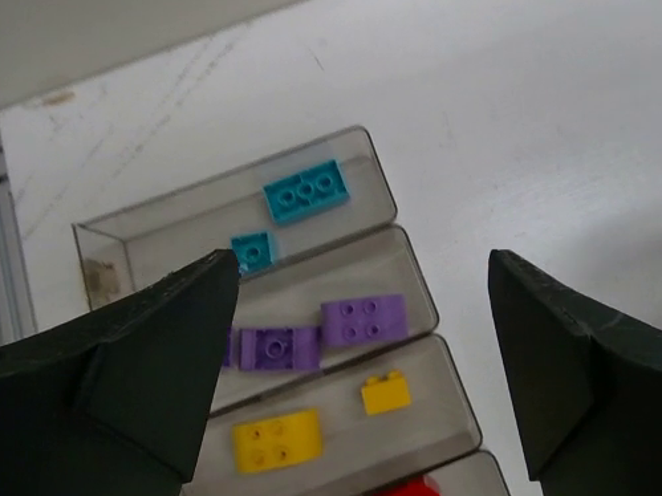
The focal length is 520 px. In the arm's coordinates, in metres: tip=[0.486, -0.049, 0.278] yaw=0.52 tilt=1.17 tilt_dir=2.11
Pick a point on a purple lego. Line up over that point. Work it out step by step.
Purple lego: pixel (373, 318)
Spot straight below the gripper: (387, 314)
Error right in the image ≈ -0.010 m
Error up in the image ≈ -0.003 m
Image right, in the arm's axes = (cos(yaw), sin(yaw)) = (cos(0.52), sin(0.52)) = (0.868, 0.497)
Image up, in the arm's axes = (-sin(yaw), cos(yaw)) = (-0.497, 0.868)
Move = error right · image right + error up · image up = -0.010 · (0.868, 0.497) + (-0.003) · (-0.497, 0.868) = (-0.007, -0.008) m
Target = tip + move = (0.486, -0.049) + (-0.007, -0.008) = (0.479, -0.057) m
Length of the move = √((-0.007)² + (-0.008)²) = 0.011 m
Lined up before the move (within 0.02 m)? 0.011 < 0.02, so yes
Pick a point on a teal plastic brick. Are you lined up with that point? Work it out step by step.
Teal plastic brick: pixel (303, 195)
Spot straight below the gripper: (387, 314)
Error right in the image ≈ -0.069 m
Error up in the image ≈ 0.096 m
Image right, in the arm's axes = (cos(yaw), sin(yaw)) = (cos(0.52), sin(0.52)) = (0.868, 0.497)
Image up, in the arm's axes = (-sin(yaw), cos(yaw)) = (-0.497, 0.868)
Move = error right · image right + error up · image up = -0.069 · (0.868, 0.497) + 0.096 · (-0.497, 0.868) = (-0.108, 0.049) m
Target = tip + move = (0.486, -0.049) + (-0.108, 0.049) = (0.378, 0.000) m
Length of the move = √((-0.108)² + 0.049²) = 0.119 m
Lined up (within 0.02 m)? 0.119 ≥ 0.02, so no
